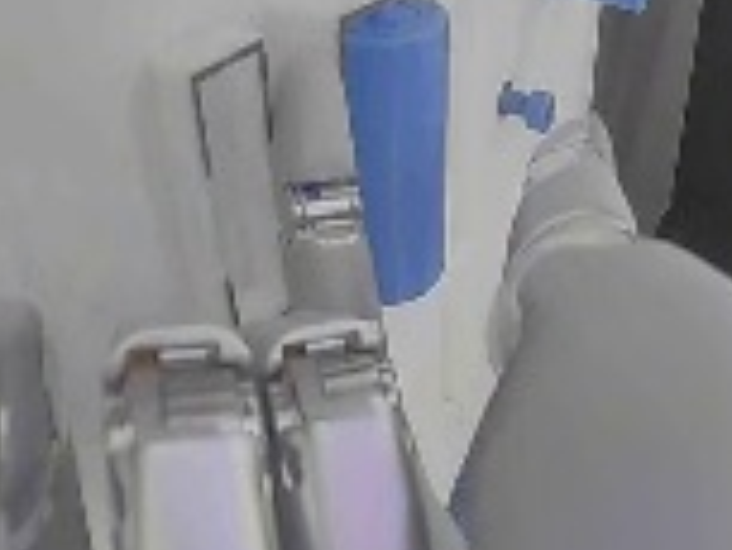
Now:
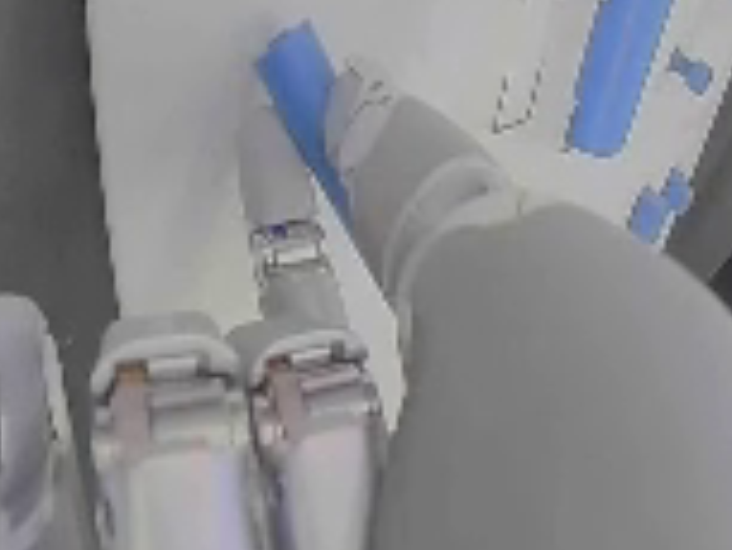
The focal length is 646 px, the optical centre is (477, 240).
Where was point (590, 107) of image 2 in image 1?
[382, 249]
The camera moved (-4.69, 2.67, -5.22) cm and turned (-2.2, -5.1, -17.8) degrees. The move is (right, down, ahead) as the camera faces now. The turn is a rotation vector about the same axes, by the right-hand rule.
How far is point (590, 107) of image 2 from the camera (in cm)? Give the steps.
Match in image 1: (382, 249)
Lens distortion: too large to triangulate
Depth ~ 21.7 cm
